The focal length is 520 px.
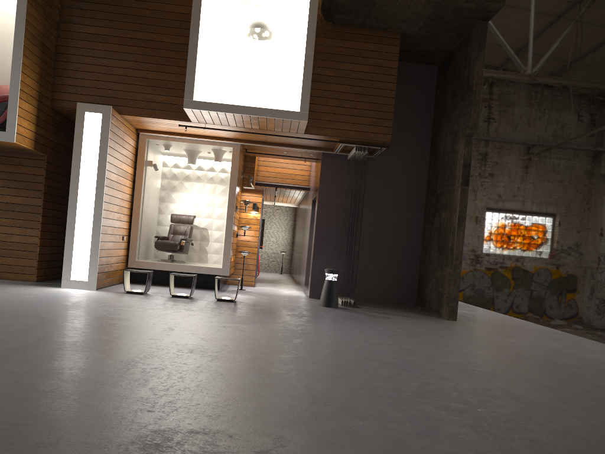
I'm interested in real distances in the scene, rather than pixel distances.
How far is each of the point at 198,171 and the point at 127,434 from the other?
10116 mm

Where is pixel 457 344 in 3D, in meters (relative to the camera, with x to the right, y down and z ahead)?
(1.90, 1.12, 6.41)

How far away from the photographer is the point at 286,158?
1212cm

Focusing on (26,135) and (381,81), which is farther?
(381,81)

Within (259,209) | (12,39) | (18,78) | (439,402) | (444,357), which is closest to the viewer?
(439,402)

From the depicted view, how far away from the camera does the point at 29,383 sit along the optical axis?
130 inches

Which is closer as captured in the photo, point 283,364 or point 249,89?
point 283,364

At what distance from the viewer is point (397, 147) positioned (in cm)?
1094

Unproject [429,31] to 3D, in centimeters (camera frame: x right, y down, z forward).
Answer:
(227, -396, 936)

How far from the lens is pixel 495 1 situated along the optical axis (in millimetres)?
8145

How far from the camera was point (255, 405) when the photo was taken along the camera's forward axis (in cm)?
327

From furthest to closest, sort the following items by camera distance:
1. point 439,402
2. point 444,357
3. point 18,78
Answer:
1. point 18,78
2. point 444,357
3. point 439,402

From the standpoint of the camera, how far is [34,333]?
482cm

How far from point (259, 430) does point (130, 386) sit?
1.09m

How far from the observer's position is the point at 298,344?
17.9 ft

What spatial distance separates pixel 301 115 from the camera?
8.47m

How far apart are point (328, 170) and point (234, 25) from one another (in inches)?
132

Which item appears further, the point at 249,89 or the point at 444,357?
the point at 249,89

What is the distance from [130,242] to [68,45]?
372cm

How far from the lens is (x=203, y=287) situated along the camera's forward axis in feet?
35.3

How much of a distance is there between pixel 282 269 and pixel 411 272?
9018mm

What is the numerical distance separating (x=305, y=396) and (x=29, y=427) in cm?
168

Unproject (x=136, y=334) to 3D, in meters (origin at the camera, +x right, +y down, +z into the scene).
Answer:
(-1.66, 0.81, 5.24)
